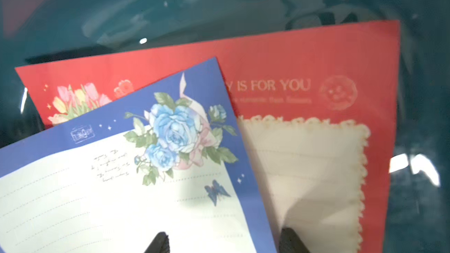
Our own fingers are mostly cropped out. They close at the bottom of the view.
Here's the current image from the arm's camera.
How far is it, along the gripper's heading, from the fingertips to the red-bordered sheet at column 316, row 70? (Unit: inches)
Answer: In the gripper's forward direction, the gap from the tips to the red-bordered sheet at column 316, row 70 measures 0.4in.
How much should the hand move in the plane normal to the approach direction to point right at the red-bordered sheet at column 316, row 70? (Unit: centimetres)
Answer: To center the red-bordered sheet at column 316, row 70 on the tool axis, the gripper moves 3.0cm right and 6.5cm up.
